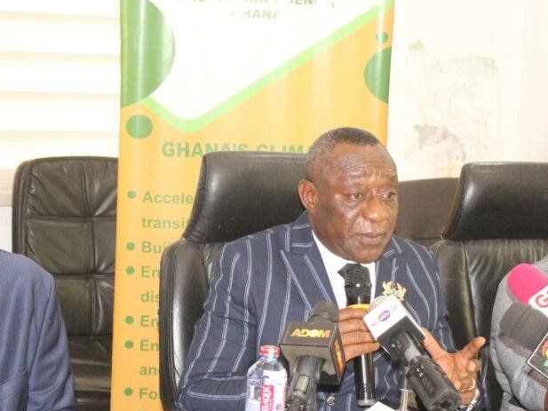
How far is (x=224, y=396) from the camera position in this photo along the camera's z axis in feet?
7.28

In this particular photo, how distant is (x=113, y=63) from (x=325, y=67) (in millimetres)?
1091

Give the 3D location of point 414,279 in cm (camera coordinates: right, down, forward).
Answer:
(39, 20, 264)

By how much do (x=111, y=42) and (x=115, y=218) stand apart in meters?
0.81

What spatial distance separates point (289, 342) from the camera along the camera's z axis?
174 cm

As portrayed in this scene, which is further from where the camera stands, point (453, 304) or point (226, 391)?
point (453, 304)

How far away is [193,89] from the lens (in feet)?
11.6

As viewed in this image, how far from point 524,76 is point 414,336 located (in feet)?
11.1

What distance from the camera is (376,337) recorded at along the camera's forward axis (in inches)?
72.3

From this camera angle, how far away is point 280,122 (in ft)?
12.0

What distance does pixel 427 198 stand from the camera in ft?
13.2

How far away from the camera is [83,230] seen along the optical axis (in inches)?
158

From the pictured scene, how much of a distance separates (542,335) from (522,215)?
1.23 meters

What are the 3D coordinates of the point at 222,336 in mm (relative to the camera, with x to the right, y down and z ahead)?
(-129, 329, 2382)

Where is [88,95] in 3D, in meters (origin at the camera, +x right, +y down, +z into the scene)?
(-0.83, -0.49, 4.24)

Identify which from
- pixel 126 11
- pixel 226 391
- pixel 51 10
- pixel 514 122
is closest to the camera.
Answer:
pixel 226 391

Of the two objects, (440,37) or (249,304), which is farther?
(440,37)

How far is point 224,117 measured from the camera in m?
3.58

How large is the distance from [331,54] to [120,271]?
115 cm

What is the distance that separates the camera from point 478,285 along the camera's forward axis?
299 cm

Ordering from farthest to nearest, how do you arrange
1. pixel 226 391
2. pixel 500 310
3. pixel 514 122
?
pixel 514 122 → pixel 500 310 → pixel 226 391

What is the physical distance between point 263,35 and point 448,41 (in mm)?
1469

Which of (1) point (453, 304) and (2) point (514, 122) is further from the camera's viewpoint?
(2) point (514, 122)
